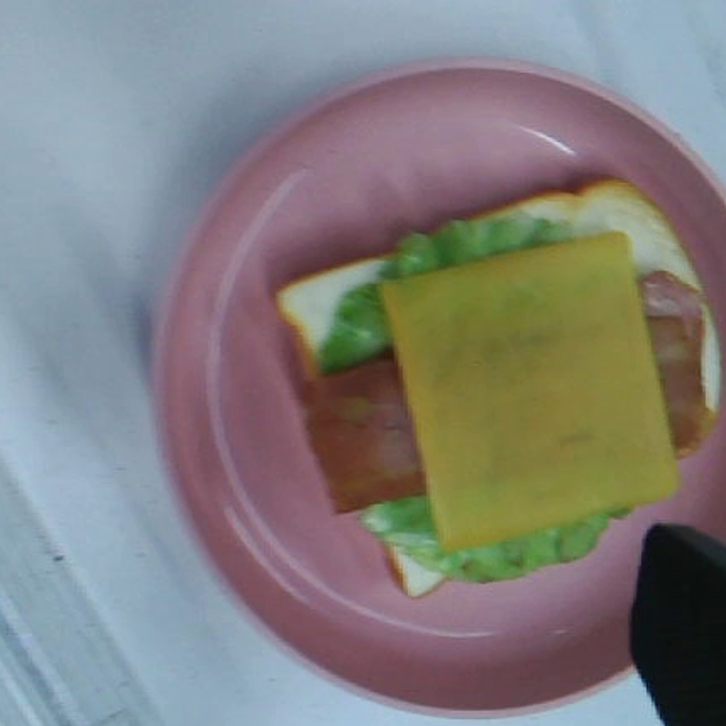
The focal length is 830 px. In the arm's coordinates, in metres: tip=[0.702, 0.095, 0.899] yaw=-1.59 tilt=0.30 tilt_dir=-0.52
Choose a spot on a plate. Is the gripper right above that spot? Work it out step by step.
Plate: pixel (422, 144)
Where the gripper would land: (220, 415)
Error right in the picture ≈ 0.066 m
Error up in the picture ≈ 0.090 m
Picture right, in the arm's axes = (cos(yaw), sin(yaw)) = (cos(-1.59), sin(-1.59)) = (-0.019, -1.000)
Picture up, in the arm's axes = (-sin(yaw), cos(yaw)) = (1.000, -0.019)
Move = error right * picture right + error up * picture up = 0.066 * (-0.019, -1.000) + 0.090 * (1.000, -0.019) = (0.089, -0.068) m
Target = tip + move = (0.702, 0.095) + (0.089, -0.068) = (0.791, 0.027) m
Length of the move = sqrt(0.089^2 + (-0.068)^2) = 0.112 m
Lined up (within 0.02 m)? 0.112 >= 0.02, so no
